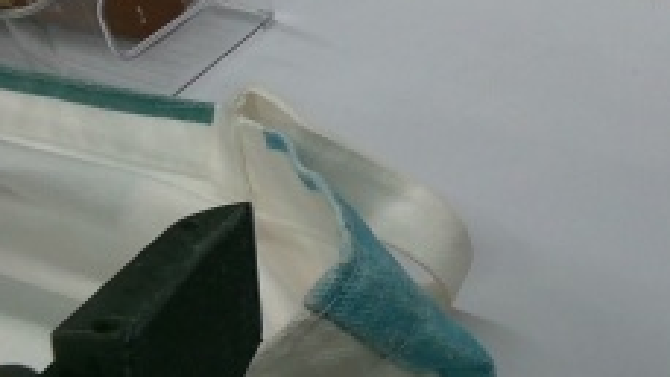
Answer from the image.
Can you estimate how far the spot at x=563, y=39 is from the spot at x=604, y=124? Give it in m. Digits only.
0.081

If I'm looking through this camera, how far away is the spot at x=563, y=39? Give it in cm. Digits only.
34.8

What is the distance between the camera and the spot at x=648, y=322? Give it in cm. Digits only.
20.7

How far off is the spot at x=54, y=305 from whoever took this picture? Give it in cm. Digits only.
25.0

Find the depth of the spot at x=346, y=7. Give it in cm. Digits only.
40.1

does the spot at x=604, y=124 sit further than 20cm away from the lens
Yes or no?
yes

